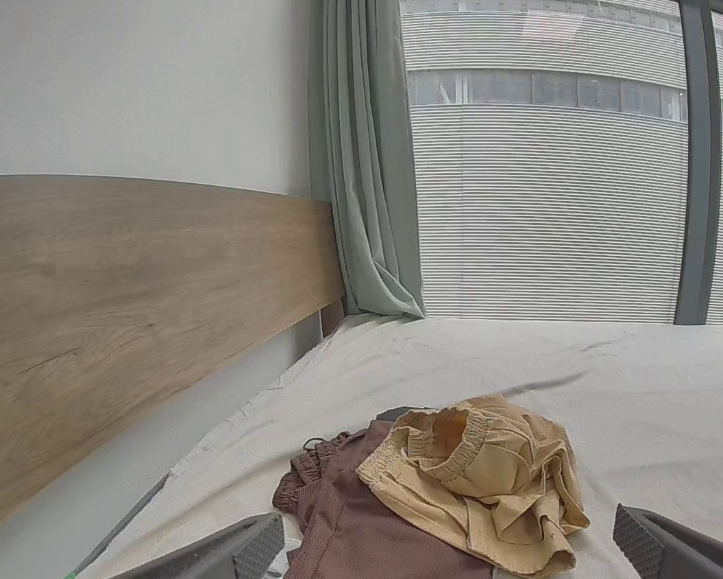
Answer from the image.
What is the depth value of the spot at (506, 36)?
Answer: Somewhere near 1321 mm.
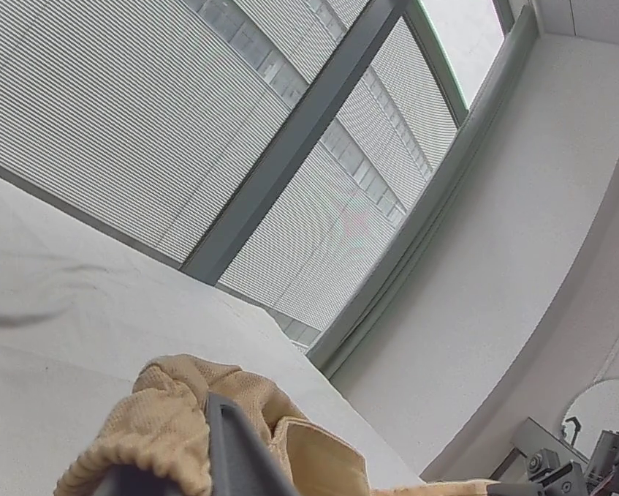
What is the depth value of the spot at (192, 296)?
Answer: Somewhere near 1200 mm.
